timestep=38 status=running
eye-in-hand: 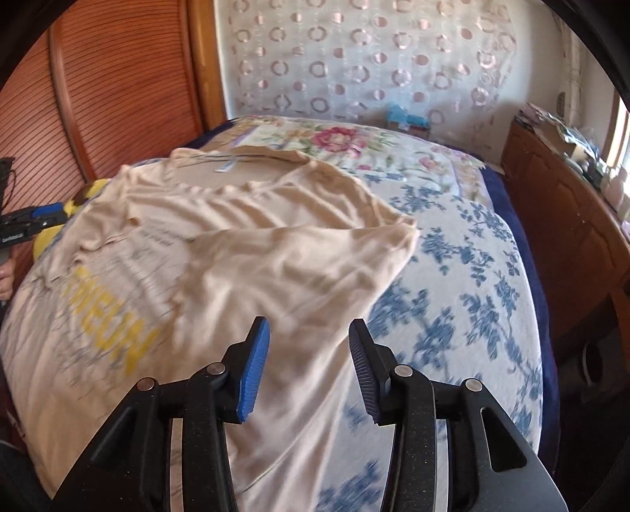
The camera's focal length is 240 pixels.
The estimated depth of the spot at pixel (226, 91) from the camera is 1.741 m.
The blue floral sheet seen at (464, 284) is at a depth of 0.175 m.
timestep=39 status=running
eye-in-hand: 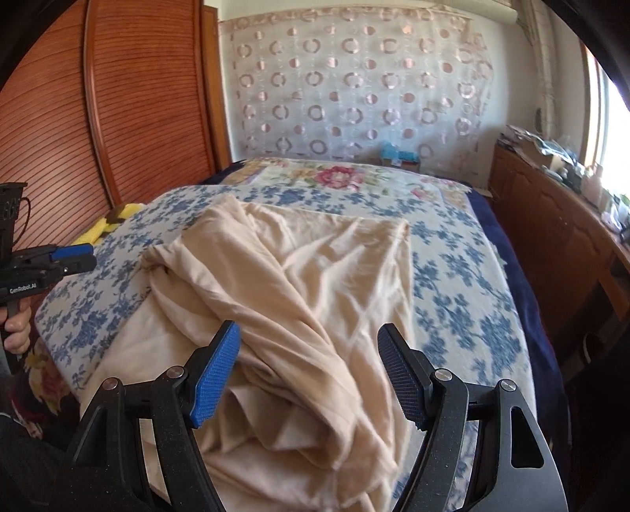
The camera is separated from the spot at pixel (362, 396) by 0.138 m.
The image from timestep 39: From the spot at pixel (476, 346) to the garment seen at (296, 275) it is 0.183 m.
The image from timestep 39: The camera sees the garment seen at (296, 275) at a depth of 0.226 m.
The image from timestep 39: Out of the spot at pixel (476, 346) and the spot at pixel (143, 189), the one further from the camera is the spot at pixel (143, 189).
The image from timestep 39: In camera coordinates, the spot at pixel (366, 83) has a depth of 1.502 m.
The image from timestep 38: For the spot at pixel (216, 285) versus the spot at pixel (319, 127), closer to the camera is the spot at pixel (216, 285).
